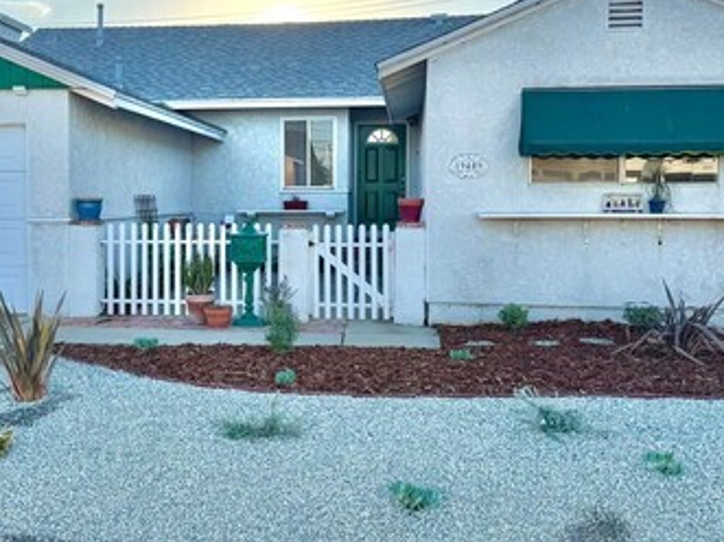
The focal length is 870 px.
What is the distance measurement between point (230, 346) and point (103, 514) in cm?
467

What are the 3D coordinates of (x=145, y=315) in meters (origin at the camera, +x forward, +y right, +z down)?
(11.30, -2.86, 0.60)

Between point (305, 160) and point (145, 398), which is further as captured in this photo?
point (305, 160)

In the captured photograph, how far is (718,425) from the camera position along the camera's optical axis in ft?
21.7

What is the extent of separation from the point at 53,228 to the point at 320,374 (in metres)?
4.80

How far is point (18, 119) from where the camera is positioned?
35.0ft

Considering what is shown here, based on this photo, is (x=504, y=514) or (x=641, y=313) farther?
(x=641, y=313)

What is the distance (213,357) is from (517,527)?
460cm

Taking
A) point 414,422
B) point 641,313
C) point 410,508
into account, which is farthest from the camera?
point 641,313

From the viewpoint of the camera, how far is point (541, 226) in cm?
1099

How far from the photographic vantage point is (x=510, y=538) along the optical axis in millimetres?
4597

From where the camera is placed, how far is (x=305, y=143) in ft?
60.0

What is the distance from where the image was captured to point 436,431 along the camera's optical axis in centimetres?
622

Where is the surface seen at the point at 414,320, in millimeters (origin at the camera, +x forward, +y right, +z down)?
(11048, 622, 602)

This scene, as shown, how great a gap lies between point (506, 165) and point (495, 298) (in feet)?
5.39

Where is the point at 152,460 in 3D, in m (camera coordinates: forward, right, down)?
(5.47, -1.33, 1.20)

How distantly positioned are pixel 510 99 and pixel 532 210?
4.50 ft

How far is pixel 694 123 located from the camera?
1044 cm

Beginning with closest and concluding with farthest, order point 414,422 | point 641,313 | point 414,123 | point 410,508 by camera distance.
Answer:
1. point 410,508
2. point 414,422
3. point 641,313
4. point 414,123

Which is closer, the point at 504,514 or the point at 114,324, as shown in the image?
the point at 504,514

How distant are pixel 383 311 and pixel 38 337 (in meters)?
5.31

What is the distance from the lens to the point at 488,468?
5.50m

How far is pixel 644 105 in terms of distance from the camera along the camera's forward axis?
10598mm
